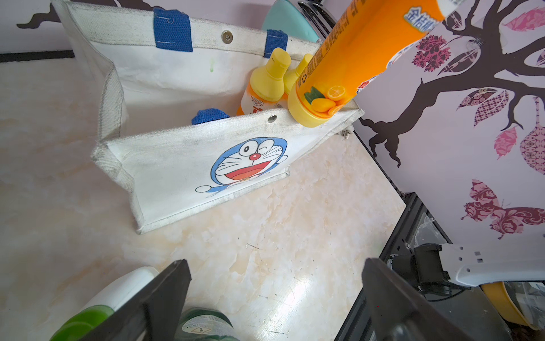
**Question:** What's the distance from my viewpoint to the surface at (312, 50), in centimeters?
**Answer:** 31.5 centimeters

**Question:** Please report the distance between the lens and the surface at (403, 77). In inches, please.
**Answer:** 23.9 inches

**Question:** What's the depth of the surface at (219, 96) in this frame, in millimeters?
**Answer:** 311 millimeters

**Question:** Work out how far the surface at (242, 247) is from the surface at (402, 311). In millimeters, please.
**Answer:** 335 millimeters

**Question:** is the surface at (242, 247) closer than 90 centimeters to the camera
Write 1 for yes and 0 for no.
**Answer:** 1

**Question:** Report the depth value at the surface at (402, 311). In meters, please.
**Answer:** 0.064 meters

